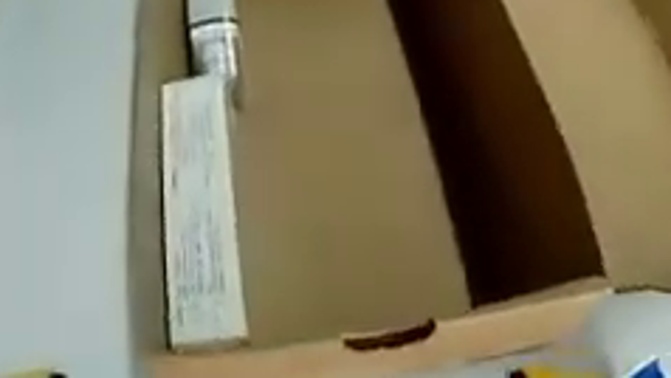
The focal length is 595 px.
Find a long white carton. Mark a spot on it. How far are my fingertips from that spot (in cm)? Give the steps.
Where the fingertips would meet: at (334, 362), depth ≈ 12.8 cm
Long white carton: at (201, 209), depth ≈ 22.3 cm
Ahead = object depth − fingertip depth = 22.3 − 12.8 = 9.5 cm
Right of the fingertips ≈ -4.3 cm
Down from the fingertips ≈ -2.1 cm
Straight-line distance = √(ahead² + right² + down²) = √(9.5² + (-4.3)² + (-2.1)²) = 10.6 cm
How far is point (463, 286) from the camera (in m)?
0.257
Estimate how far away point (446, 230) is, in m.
0.274
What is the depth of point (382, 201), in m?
0.286
